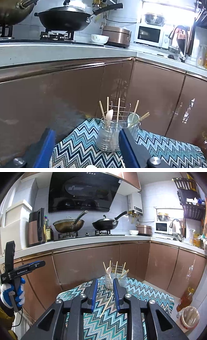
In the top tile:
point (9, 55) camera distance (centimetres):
27
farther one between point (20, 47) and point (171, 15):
point (171, 15)
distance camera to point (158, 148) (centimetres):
59
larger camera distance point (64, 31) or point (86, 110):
point (64, 31)
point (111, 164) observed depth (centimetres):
46
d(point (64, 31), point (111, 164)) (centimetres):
72
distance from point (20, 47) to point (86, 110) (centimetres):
46
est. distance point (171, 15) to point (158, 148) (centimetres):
158
